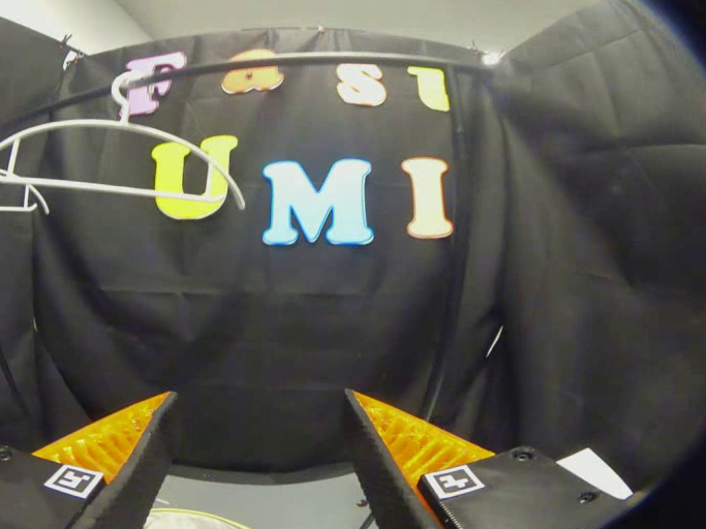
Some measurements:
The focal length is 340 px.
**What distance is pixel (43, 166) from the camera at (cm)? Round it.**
76 cm

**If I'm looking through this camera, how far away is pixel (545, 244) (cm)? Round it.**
89 cm

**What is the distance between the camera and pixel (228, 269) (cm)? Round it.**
95 cm

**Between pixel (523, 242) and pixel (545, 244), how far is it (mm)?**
87 mm

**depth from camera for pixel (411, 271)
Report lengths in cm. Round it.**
105 cm

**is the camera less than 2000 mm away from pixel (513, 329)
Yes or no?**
yes

